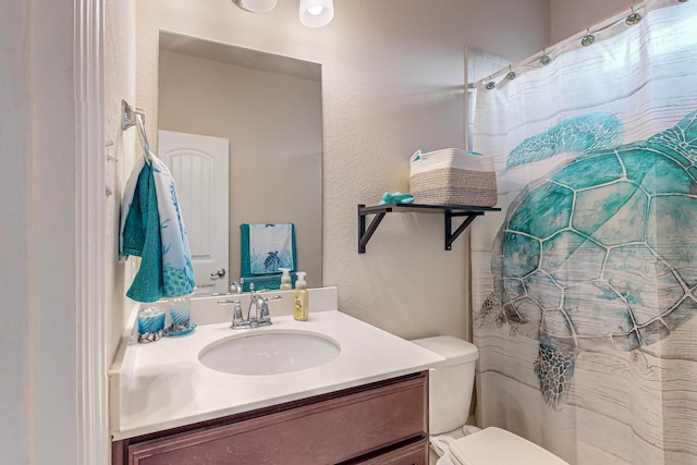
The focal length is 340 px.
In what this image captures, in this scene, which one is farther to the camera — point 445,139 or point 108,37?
point 445,139

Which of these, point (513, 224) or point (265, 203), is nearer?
point (265, 203)

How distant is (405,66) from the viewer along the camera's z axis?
5.26 feet

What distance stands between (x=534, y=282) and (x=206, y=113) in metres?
1.50

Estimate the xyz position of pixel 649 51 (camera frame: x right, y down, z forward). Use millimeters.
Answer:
(1008, -605, 1129)

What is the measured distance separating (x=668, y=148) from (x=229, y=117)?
1.49m

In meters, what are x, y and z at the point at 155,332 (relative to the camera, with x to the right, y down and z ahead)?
(-0.58, 0.30, 1.02)

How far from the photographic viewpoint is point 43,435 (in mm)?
301

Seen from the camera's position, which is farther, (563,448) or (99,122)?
(563,448)

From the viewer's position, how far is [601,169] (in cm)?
127

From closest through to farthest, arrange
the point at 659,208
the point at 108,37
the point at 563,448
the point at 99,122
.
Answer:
the point at 99,122 → the point at 108,37 → the point at 659,208 → the point at 563,448

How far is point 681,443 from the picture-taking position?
3.50 feet

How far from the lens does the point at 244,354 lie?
1090 millimetres

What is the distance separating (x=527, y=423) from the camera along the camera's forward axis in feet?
4.97

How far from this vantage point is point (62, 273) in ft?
1.04

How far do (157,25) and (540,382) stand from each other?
203 centimetres

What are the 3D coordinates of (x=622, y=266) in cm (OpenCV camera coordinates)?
(98, 12, 121)

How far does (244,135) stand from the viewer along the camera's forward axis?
4.18 ft

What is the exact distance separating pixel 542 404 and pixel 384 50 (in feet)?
5.64

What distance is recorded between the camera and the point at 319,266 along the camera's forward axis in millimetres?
1399

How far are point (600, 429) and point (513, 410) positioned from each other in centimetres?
36

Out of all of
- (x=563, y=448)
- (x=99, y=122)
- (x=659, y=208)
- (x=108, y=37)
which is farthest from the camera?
(x=563, y=448)

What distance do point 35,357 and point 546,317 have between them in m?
1.62
